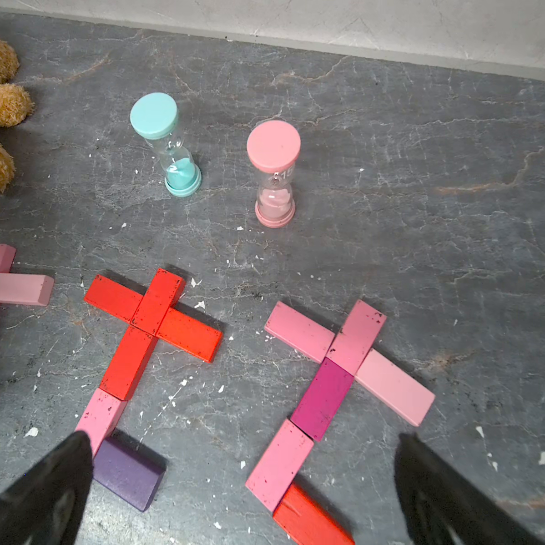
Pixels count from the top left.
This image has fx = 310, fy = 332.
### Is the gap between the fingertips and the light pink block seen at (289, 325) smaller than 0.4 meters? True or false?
True

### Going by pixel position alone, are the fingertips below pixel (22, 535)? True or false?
False

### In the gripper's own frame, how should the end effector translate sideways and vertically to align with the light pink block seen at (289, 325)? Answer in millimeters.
Right by 37 millimeters, down by 82 millimeters

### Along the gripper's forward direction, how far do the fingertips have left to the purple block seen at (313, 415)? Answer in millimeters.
Roughly 121 millimeters

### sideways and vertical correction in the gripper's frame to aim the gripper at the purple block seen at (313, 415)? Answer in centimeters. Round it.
Right by 5 centimeters, down by 13 centimeters

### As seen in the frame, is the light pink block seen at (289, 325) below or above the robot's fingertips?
Above

